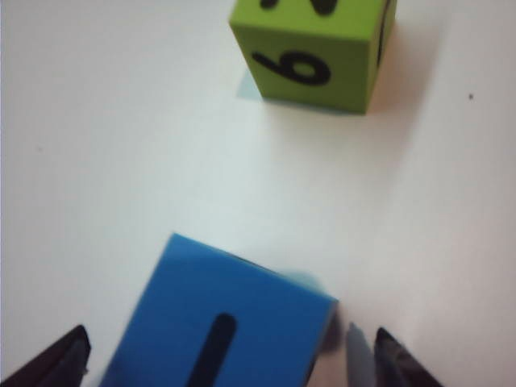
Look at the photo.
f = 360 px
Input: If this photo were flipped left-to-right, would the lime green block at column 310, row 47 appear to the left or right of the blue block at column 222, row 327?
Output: left
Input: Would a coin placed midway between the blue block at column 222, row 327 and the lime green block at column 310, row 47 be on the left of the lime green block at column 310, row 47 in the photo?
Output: yes
